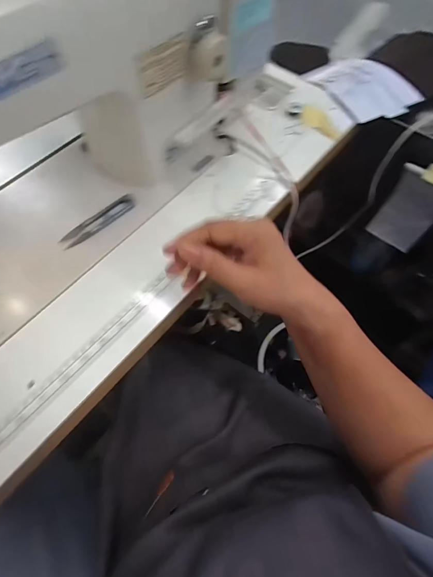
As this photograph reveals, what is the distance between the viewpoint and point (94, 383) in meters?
0.308

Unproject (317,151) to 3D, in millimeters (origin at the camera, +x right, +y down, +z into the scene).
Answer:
(142, -194, 468)

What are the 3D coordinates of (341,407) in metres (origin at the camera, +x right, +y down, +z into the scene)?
(0.125, 0.120, 0.326)

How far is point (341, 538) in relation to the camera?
0.646ft

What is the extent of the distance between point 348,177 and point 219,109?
1.773ft

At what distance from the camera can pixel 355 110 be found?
19.71 inches

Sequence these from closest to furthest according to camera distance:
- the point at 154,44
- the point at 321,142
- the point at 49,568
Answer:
the point at 154,44 → the point at 49,568 → the point at 321,142

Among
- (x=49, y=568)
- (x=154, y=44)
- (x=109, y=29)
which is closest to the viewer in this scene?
(x=109, y=29)

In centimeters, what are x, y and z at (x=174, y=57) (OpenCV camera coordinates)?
(-4.2, -22.7, 32.1)

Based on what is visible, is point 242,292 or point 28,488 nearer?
point 242,292

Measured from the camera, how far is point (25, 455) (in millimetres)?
277

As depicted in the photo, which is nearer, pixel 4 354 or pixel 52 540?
pixel 4 354

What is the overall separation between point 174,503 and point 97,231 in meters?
0.327

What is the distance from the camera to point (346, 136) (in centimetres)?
49.1

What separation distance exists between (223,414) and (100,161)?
387 mm

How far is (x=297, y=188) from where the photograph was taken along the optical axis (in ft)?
1.450

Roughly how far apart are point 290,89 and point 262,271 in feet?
1.327

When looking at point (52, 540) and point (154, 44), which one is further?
point (52, 540)

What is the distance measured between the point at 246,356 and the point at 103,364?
0.524 metres

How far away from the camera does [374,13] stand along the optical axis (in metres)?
0.670

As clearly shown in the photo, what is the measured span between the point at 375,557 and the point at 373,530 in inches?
0.58

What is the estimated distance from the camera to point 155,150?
0.397 meters

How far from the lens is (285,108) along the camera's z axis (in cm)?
50.8
